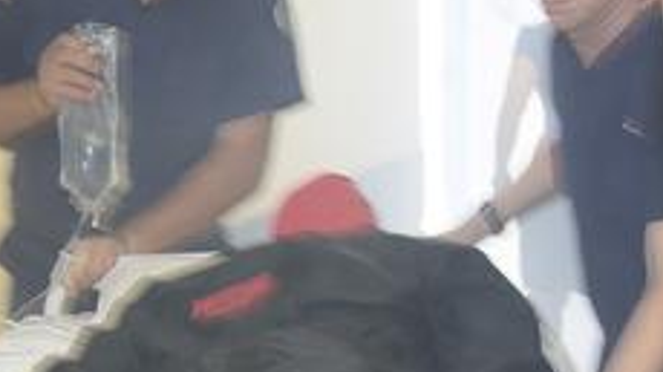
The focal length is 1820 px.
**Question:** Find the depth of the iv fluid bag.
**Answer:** 2.43 meters

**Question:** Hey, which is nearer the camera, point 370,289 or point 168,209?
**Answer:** point 370,289

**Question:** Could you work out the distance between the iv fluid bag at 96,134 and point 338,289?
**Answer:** 0.64 meters

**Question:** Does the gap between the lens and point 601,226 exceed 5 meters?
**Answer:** no

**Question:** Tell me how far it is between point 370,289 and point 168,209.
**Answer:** 0.70 meters

